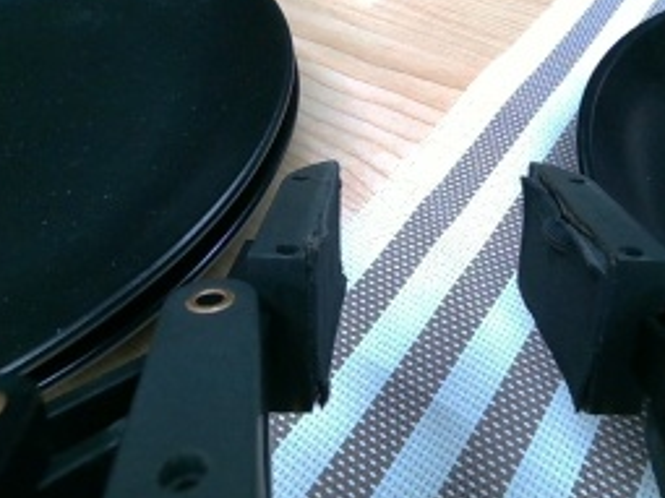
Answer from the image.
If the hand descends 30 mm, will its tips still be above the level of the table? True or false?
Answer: true
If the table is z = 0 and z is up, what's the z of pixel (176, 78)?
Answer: It's 20 mm up.
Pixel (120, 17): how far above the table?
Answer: It's 21 mm up.
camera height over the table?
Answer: It's 130 mm up.
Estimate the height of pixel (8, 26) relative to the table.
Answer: It's 19 mm up.
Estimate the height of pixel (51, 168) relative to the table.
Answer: It's 18 mm up.
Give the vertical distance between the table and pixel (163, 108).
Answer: Its height is 19 mm.
